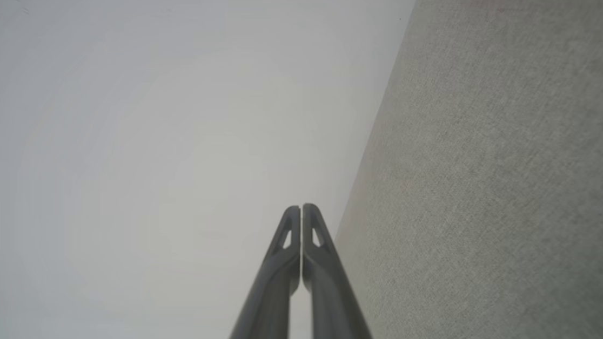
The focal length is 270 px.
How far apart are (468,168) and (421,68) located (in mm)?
133

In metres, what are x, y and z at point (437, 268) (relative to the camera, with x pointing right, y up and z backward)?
(0.106, -0.077, -0.209)

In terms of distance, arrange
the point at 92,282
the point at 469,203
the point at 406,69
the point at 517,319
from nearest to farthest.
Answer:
the point at 517,319 → the point at 469,203 → the point at 406,69 → the point at 92,282

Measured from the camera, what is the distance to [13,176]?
0.50m

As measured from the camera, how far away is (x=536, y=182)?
14.1 centimetres

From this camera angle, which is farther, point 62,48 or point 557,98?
point 62,48

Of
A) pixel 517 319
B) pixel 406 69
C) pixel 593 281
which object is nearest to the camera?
pixel 593 281

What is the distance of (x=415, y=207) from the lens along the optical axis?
247 millimetres

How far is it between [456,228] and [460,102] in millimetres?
95

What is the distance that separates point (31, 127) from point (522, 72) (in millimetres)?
701

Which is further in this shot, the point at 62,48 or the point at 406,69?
the point at 62,48

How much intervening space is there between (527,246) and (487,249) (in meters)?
0.03

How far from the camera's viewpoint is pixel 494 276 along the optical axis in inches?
6.33

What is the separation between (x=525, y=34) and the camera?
0.507ft

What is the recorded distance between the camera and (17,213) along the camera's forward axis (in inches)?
20.70

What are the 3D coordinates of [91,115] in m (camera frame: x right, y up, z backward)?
(-0.382, 0.099, -0.468)

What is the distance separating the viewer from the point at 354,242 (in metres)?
0.40

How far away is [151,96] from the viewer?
1.544ft

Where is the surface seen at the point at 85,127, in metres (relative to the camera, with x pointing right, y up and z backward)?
(-0.400, 0.079, -0.476)

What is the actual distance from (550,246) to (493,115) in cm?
8.4

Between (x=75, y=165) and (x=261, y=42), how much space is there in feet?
1.43

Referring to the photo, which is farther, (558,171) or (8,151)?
(8,151)

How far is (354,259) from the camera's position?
0.39 metres
